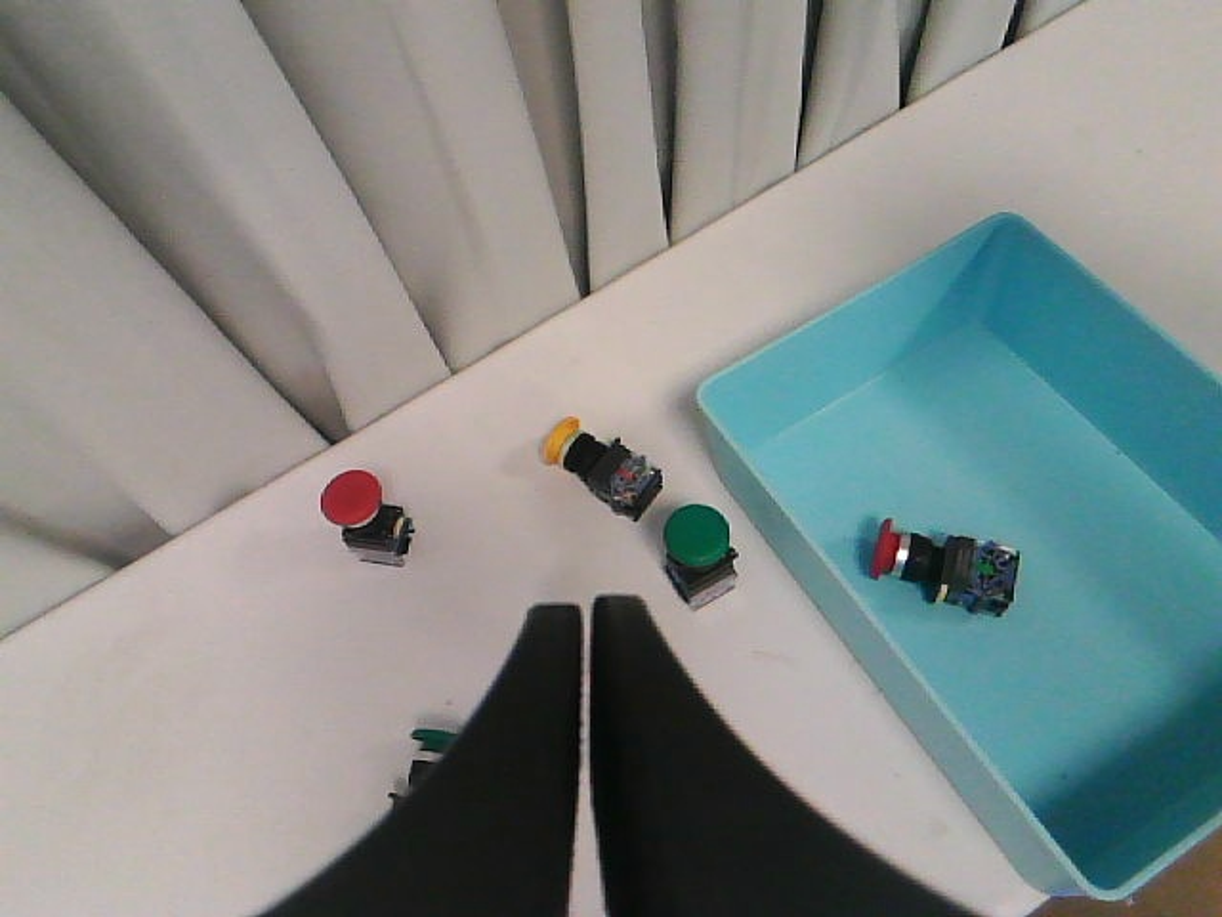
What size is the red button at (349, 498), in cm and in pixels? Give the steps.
True size ~ 3.7 cm
Opposite edges: (321, 498), (380, 498)
Size in pixels = 380 - 321 = 59 px
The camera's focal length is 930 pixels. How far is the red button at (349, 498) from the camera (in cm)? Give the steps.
Distance = focal length * true size / size in pixels = 930 * 3.7 / 59 = 58.3 cm
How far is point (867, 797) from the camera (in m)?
0.514
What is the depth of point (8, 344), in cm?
47.3
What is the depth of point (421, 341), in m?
0.659
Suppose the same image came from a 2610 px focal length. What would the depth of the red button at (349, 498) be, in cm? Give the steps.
Distance = focal length * true size / size in pixels = 2610 * 3.7 / 59 = 163.7 cm
